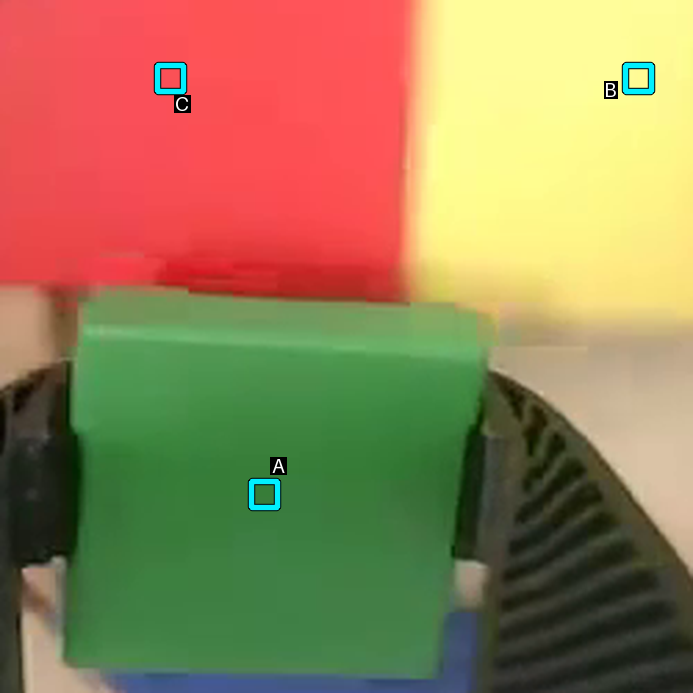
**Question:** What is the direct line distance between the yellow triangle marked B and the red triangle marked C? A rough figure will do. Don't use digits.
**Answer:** Five centimetres.

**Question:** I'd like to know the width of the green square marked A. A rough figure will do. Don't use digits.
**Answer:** Three centimetres.

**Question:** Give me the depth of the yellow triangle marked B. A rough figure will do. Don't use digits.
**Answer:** Thirteen centimetres.

